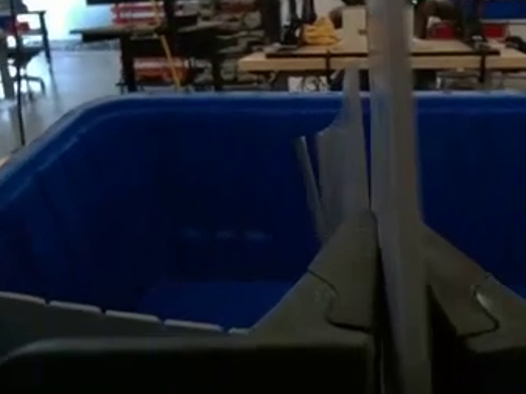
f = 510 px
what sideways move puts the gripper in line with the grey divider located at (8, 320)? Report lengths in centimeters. 18.1 centimeters left
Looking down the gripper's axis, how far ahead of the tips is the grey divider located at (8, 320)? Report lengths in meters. roughly 0.115 meters
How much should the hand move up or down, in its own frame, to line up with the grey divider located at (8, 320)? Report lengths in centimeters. 12.1 centimeters down
